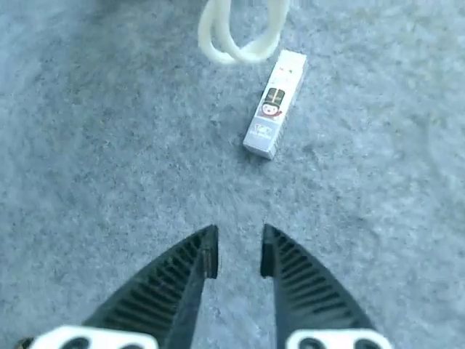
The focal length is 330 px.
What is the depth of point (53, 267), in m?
0.21
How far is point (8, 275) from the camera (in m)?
0.21
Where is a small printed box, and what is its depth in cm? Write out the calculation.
Position in the image: (283, 86)
Endpoints: (256, 154), (294, 52)
Size in the image = √((294 − 256)² + (154 − 52)²) = 109 px
Actual size ≈ 6.1 cm
Depth = focal length × actual size ÷ size in the image = 330 × 6.1 ÷ 109 = 18.5 cm
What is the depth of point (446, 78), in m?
0.17
